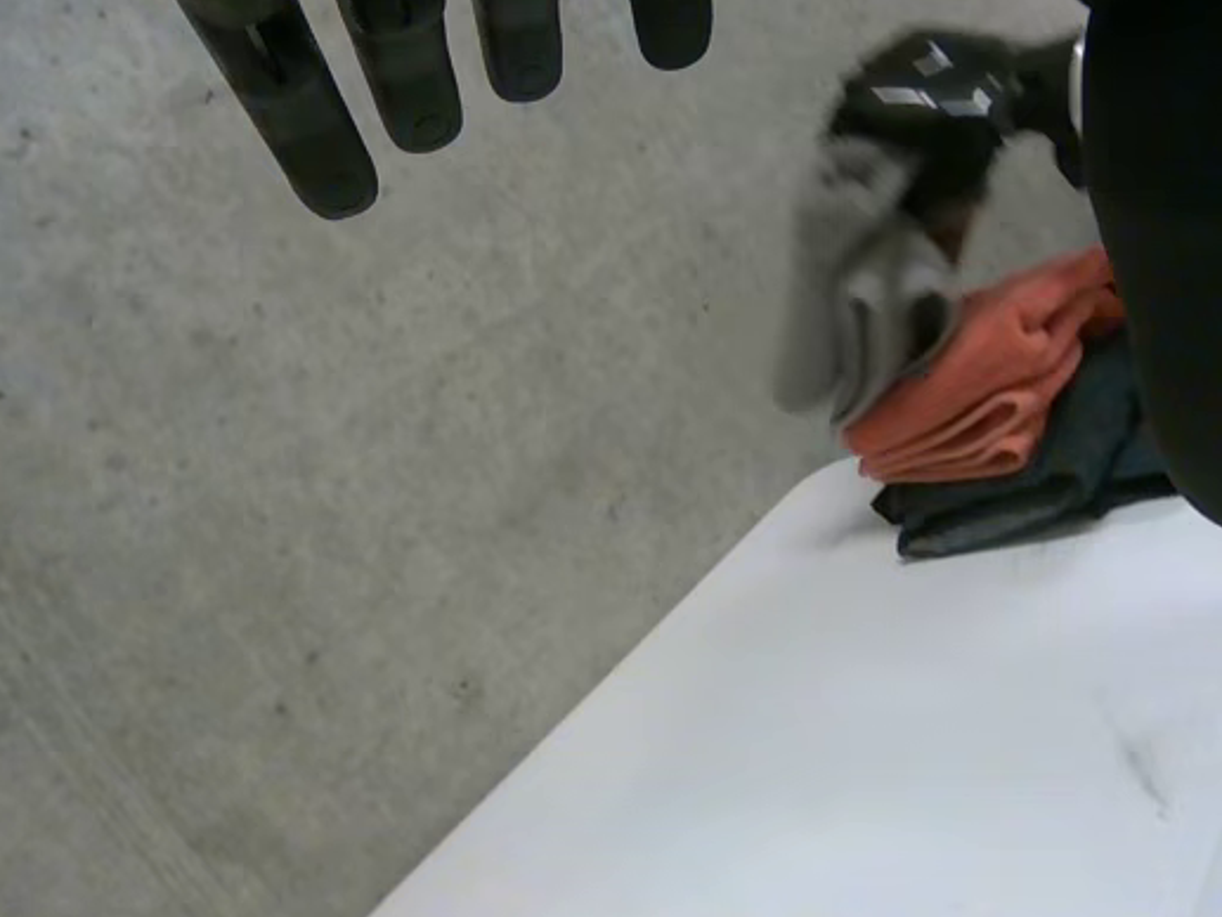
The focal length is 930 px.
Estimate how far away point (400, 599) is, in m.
0.710
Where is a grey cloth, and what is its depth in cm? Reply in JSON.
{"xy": [1100, 464], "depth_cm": 53.6}
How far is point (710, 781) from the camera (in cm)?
53.8
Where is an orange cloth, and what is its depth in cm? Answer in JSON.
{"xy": [963, 421], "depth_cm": 59.7}
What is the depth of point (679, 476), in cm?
90.2
